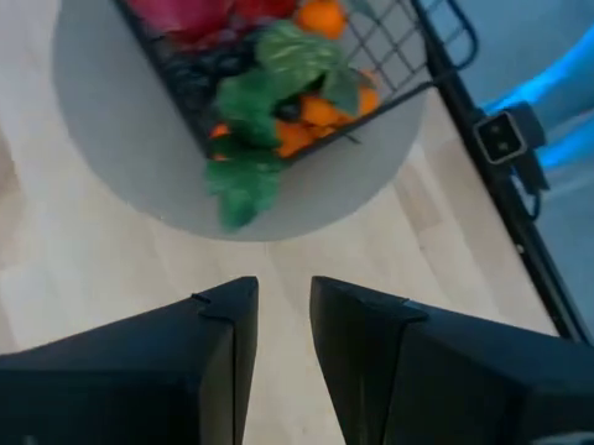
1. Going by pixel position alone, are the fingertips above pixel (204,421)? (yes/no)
Yes.
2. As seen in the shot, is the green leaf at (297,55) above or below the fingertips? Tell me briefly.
In the shot, the green leaf at (297,55) is above the fingertips.
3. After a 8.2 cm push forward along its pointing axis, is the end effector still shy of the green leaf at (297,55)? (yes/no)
Yes
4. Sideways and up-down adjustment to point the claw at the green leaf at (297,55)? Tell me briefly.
Move the gripper 2.2 cm to the right and 7.3 cm up.
